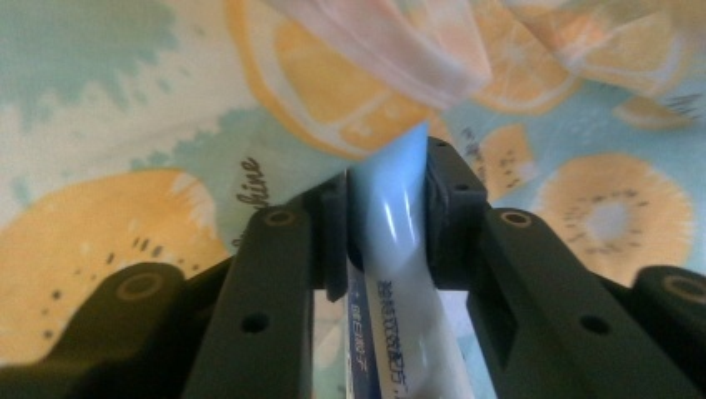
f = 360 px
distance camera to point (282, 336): 52 mm.
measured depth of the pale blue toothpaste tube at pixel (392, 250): 92 mm.
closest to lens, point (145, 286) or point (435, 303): Point (145, 286).
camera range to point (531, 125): 128 mm.
